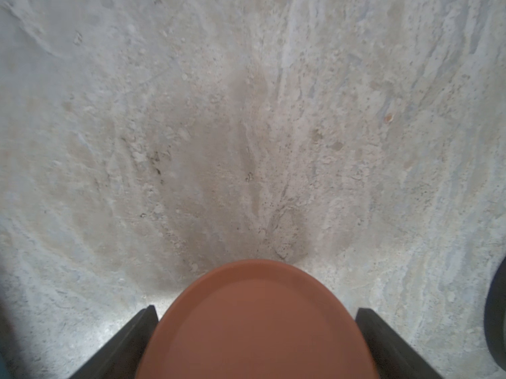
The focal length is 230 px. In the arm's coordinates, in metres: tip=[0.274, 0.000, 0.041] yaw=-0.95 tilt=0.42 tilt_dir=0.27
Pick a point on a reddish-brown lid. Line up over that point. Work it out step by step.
Reddish-brown lid: pixel (257, 324)
Where the gripper would land: (256, 319)
Error right in the image ≈ -0.003 m
Error up in the image ≈ 0.011 m (measured parallel to the ground, though from here the point appears below the landing spot)
Image right, in the arm's axes = (cos(yaw), sin(yaw)) = (cos(-0.95), sin(-0.95)) = (0.582, -0.813)
Image up, in the arm's axes = (-sin(yaw), cos(yaw)) = (0.813, 0.582)
Move = error right · image right + error up · image up = -0.003 · (0.582, -0.813) + 0.011 · (0.813, 0.582) = (0.007, 0.009) m
Goal = tip + move = (0.274, 0.000) + (0.007, 0.009) = (0.281, 0.009) m
Distance to move = √(0.007² + 0.009²) = 0.011 m
Lined up to begin with (within 0.02 m)? 0.011 < 0.02, so yes
